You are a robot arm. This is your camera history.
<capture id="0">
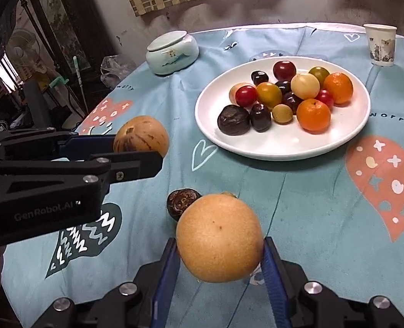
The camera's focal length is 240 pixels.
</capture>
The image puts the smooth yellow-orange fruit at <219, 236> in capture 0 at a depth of 9.6 cm.
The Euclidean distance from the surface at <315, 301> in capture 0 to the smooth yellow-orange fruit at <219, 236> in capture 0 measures 4.8 cm.
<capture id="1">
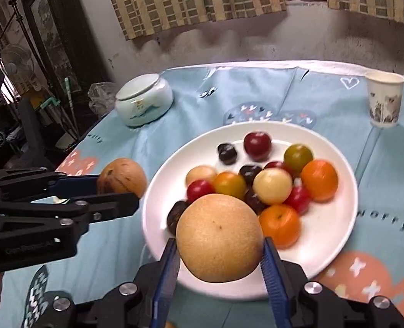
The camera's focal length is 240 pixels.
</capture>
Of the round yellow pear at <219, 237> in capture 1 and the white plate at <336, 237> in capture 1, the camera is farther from the white plate.
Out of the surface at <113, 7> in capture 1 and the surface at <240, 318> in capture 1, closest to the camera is the surface at <240, 318> in capture 1.
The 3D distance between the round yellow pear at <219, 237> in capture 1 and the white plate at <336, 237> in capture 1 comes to 15.7 cm.
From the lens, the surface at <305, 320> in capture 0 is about 5.7 cm away.
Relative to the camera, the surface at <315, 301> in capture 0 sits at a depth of 6.0 cm.
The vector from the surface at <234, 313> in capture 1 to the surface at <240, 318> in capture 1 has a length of 0.7 cm.
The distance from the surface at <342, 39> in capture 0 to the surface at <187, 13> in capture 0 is 99.6 cm.
